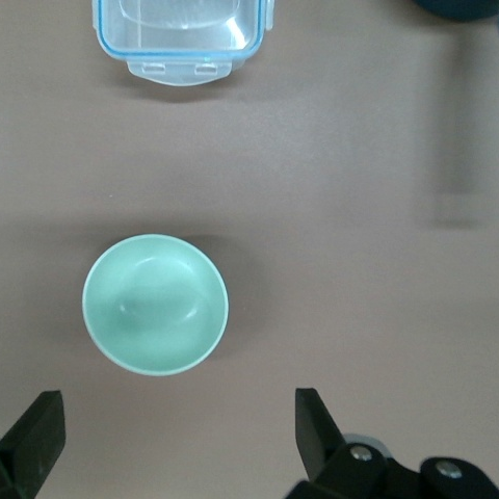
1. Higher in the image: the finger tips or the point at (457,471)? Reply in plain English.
The finger tips are higher in the image.
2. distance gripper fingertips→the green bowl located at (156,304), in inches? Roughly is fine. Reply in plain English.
Straight-line range from the fingertips to the green bowl: 10 in.
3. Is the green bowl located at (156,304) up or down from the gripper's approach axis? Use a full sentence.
To aim directly at the green bowl located at (156,304), the end effector must shift, in its own frame, down.
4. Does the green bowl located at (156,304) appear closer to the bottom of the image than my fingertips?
No.
